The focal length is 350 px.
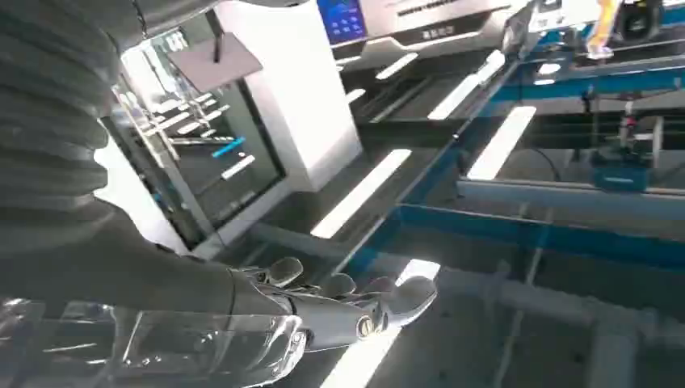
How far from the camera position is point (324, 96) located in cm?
393.7

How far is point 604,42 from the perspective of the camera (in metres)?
1.79

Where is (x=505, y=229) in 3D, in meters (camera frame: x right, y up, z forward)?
(1.154, -0.233, 2.475)

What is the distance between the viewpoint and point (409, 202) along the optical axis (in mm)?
2892

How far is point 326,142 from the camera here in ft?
13.40

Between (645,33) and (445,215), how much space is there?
5.076 feet

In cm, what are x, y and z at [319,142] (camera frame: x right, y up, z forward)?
(-26.6, 62.2, 400.3)

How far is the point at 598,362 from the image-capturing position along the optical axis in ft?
6.20

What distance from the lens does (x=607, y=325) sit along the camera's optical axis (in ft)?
6.63

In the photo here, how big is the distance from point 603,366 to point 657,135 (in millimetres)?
1328

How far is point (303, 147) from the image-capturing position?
3849mm

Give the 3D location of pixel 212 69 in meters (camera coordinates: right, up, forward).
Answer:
(-0.506, 0.496, 1.348)

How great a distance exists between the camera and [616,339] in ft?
6.39

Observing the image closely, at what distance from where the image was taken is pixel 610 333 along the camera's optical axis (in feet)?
6.51

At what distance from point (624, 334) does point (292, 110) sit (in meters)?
3.18
